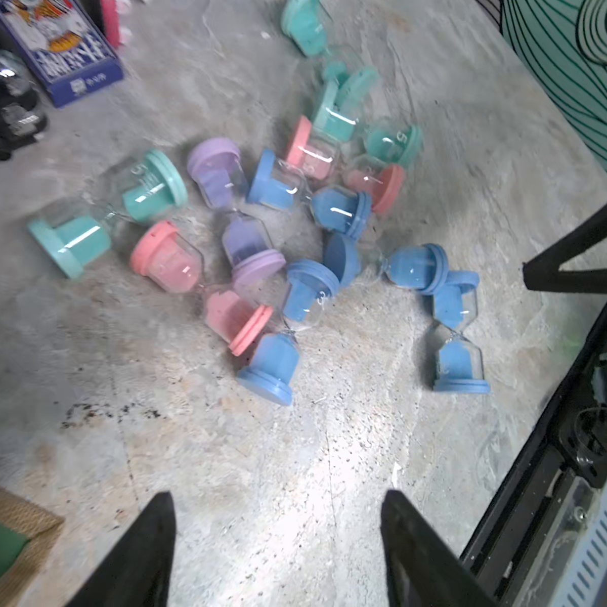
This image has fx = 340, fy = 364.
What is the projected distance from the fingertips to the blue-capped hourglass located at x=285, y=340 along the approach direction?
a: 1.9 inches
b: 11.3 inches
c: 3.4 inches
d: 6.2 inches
d
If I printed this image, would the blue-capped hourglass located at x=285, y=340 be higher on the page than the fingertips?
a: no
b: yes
b
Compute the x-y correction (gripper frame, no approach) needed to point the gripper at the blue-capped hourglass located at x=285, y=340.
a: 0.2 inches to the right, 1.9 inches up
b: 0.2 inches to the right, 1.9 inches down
b
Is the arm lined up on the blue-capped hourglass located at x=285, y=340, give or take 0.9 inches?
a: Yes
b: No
b
